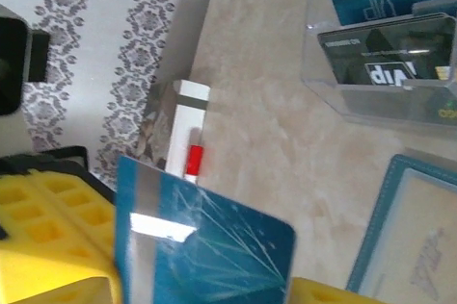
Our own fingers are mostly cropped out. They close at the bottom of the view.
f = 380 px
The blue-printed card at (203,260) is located 13 mm from the end effector's fingertips.
